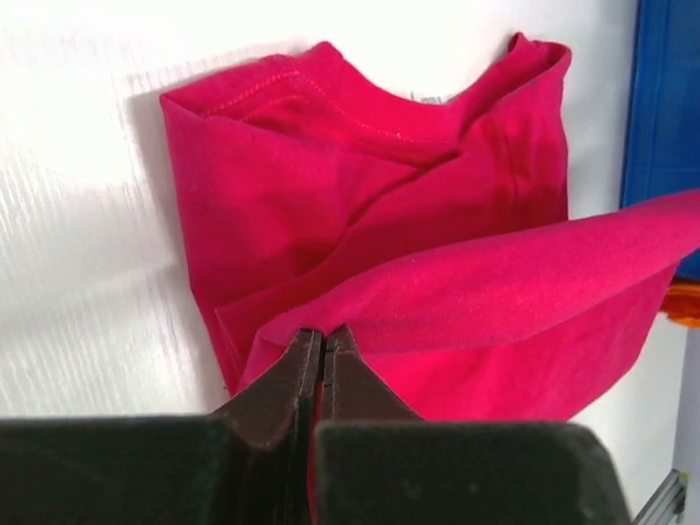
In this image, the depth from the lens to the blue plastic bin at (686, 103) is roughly 14.1 inches.
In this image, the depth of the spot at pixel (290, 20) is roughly 7.6 inches.
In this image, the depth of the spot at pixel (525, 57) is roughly 11.0 inches.
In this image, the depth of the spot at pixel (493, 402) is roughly 10.8 inches.
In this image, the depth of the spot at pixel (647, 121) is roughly 15.0 inches.
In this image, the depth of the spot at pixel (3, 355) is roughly 5.9 inches.
